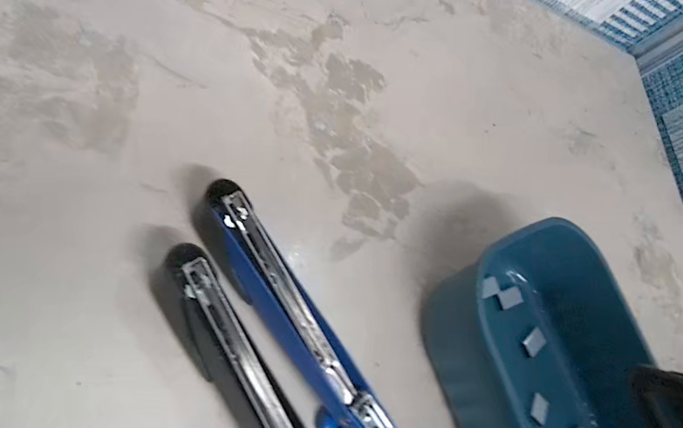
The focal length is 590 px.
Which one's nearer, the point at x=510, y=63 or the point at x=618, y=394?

The point at x=618, y=394.

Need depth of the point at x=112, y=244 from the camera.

30.8cm.

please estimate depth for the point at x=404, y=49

52.4cm.

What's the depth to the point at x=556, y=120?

64.0cm.

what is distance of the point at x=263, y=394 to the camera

30.4cm.

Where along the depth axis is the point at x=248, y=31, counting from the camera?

42.2cm.

